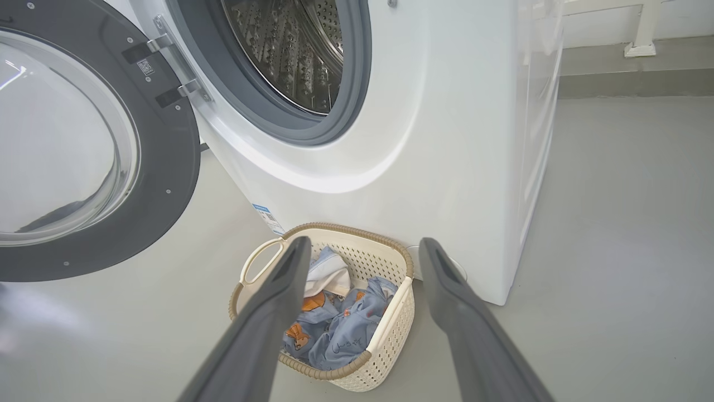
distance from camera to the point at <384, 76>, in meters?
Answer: Somewhere near 0.289 m.
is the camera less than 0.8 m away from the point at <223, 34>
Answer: yes
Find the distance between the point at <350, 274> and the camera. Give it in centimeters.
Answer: It's roughly 56.9 cm from the lens.
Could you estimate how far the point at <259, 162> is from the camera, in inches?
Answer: About 21.1 in from the camera.
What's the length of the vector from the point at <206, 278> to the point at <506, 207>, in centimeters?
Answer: Just about 77.4 cm.
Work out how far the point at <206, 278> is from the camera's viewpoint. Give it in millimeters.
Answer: 771 mm from the camera.
